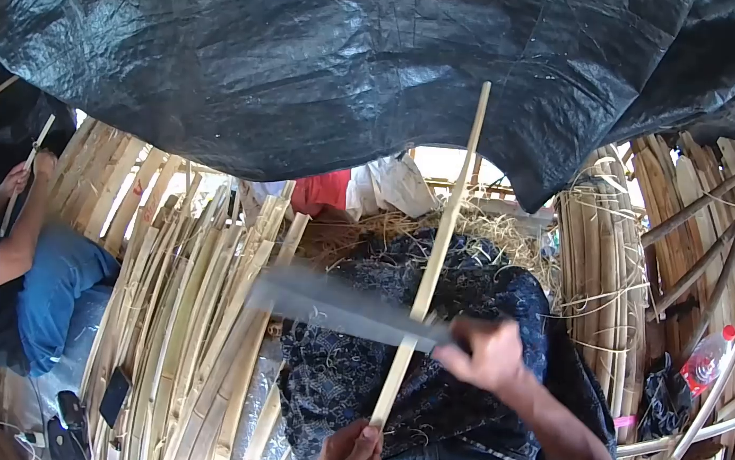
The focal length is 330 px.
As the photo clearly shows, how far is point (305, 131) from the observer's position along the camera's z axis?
28.06 inches

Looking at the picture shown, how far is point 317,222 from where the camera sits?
4.240 ft

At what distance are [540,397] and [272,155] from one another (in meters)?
0.77

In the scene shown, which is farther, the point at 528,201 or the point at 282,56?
the point at 528,201

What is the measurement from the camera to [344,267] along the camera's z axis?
0.65 metres

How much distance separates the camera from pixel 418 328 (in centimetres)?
35.9

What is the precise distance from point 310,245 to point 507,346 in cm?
95.3

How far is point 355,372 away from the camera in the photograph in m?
0.50

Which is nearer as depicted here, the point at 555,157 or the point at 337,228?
the point at 555,157

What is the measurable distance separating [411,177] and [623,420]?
0.97 m

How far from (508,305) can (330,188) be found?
2.048 ft

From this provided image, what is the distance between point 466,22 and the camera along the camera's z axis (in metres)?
0.45

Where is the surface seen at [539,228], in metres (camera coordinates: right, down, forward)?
(0.694, -0.007, 1.191)

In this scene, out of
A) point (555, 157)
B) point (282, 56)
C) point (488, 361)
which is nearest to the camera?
point (488, 361)

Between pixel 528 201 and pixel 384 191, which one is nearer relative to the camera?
pixel 528 201

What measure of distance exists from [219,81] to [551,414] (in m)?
0.78

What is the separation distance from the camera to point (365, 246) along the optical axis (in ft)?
3.81

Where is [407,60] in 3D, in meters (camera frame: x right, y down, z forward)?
(0.074, -0.330, 0.573)

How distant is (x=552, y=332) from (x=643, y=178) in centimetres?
54.9

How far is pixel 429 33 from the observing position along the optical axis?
1.615 ft

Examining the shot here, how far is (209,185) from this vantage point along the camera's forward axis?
1.44 meters

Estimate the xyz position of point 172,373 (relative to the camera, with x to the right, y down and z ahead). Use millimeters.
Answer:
(-429, 308, 567)

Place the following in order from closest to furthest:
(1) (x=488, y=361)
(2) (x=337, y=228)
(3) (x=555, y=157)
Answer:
(1) (x=488, y=361)
(3) (x=555, y=157)
(2) (x=337, y=228)
